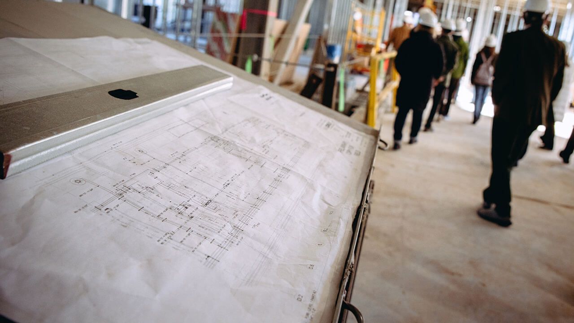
how long is the dark coat at (527,76) actually, not in the image
Answer in metres. Answer in a sentence. Answer: The maximum extent of the dark coat at (527,76) is roughly 0.9 metres.
the dark coat at (527,76), width
Answer in metres. Answer in a sentence. Answer: The breadth of the dark coat at (527,76) is about 0.6 metres.
